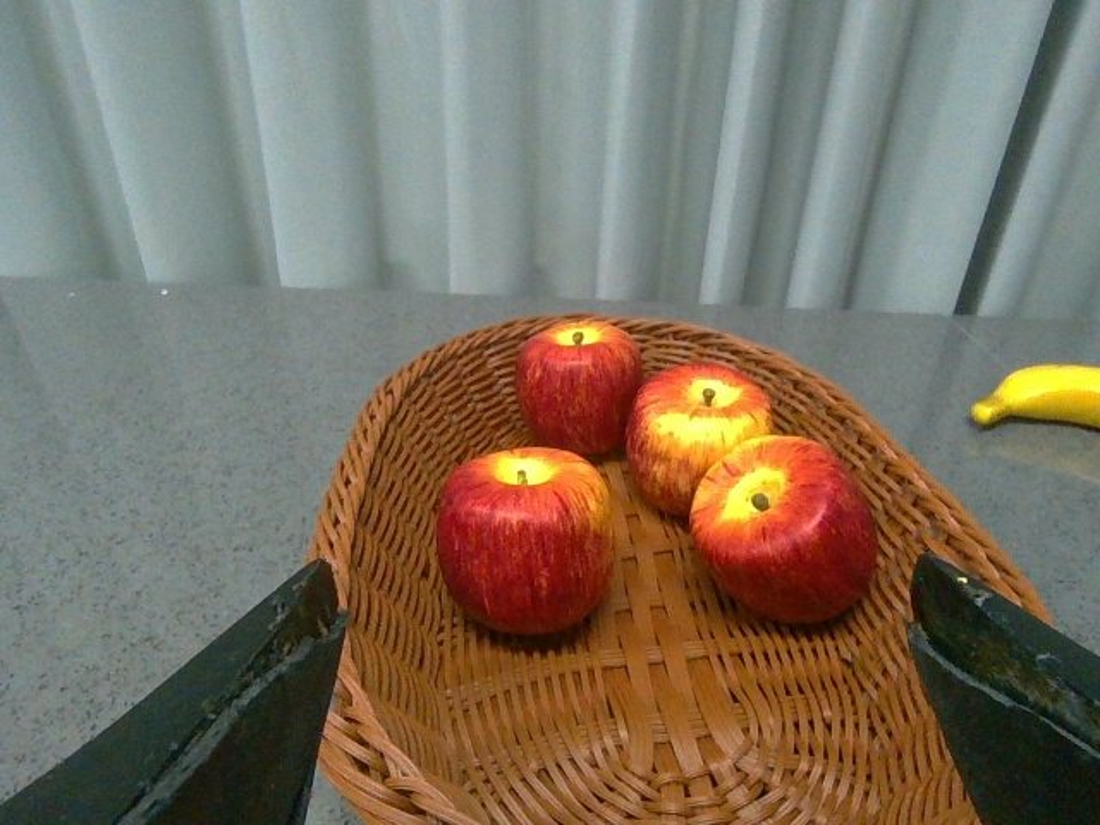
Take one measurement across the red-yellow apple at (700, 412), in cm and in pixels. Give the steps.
True span ≈ 7.2 cm
Endpoints: (634, 479), (740, 374)
Span in the image = √((740 - 634)² + (479 - 374)²) = 149 px
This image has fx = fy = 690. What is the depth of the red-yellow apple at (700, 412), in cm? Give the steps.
Distance from the camera = focal length · true span / span in the image = 690 · 7.2 / 149 = 33.3 cm
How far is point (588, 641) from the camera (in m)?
0.272
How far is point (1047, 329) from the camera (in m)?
0.616
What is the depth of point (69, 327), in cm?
56.8
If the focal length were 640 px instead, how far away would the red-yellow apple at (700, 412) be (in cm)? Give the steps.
Distance from the camera = focal length · true span / span in the image = 640 · 7.2 / 149 = 30.9 cm
